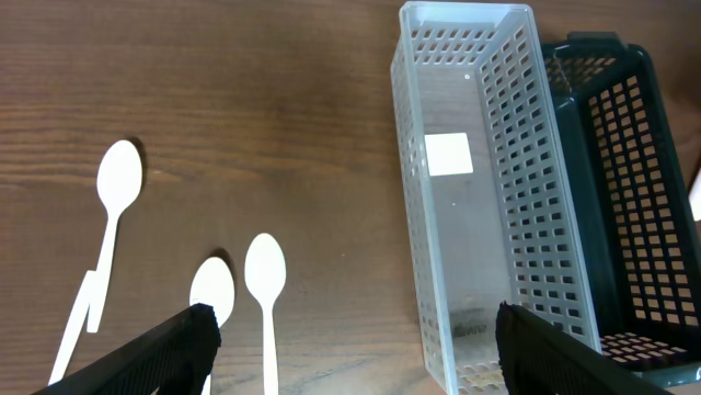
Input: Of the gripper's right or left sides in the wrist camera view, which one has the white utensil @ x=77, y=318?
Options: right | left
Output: left
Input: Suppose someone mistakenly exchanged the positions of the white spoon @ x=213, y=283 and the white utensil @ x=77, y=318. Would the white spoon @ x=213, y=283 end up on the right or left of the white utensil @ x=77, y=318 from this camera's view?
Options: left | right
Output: left
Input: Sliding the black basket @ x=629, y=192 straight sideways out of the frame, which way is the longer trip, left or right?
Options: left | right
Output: left
